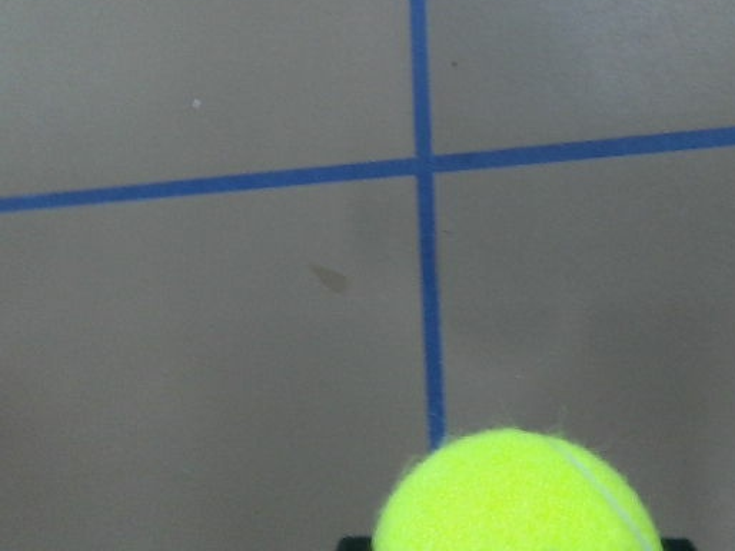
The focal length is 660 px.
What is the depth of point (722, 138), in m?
0.34
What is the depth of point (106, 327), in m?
0.40
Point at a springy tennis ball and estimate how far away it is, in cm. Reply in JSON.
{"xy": [501, 490], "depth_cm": 13.9}
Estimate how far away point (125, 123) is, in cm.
42.3
